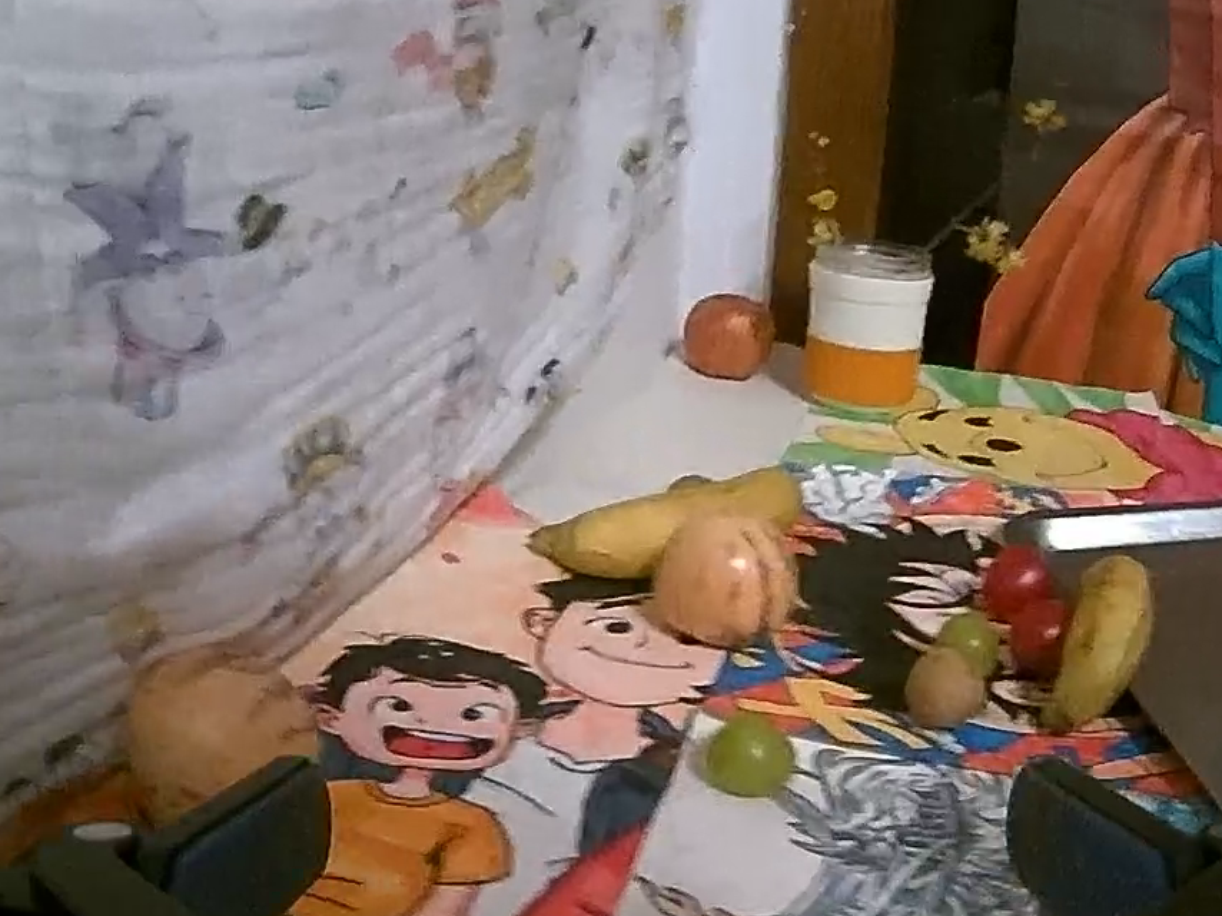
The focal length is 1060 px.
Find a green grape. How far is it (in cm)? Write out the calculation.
Pixel: (749, 753)
Edge pixels: (709, 737), (788, 777)
Size in pixels = sqrt((788 - 709)**2 + (777 - 737)**2) = 89 px
True size ~ 2.7 cm
Depth = focal length * true size / size in pixels = 1060 * 2.7 / 89 = 32.2 cm
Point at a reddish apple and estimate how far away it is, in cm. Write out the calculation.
Pixel: (731, 335)
Edge pixels: (680, 337), (774, 337)
Size in pixels = 774 - 680 = 94 px
True size ~ 6.7 cm
Depth = focal length * true size / size in pixels = 1060 * 6.7 / 94 = 75.6 cm
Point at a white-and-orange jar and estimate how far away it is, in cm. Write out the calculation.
Pixel: (867, 328)
Edge pixels: (852, 409), (876, 242)
Size in pixels = sqrt((876 - 852)**2 + (409 - 242)**2) = 169 px
True size ~ 11.4 cm
Depth = focal length * true size / size in pixels = 1060 * 11.4 / 169 = 71.5 cm
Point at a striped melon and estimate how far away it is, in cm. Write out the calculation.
Pixel: (727, 576)
Edge pixels: (662, 548), (794, 608)
Size in pixels = sqrt((794 - 662)**2 + (608 - 548)**2) = 145 px
True size ~ 5.3 cm
Depth = focal length * true size / size in pixels = 1060 * 5.3 / 145 = 38.7 cm
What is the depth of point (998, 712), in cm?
36.4
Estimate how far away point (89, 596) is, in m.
0.220
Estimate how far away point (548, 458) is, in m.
0.569
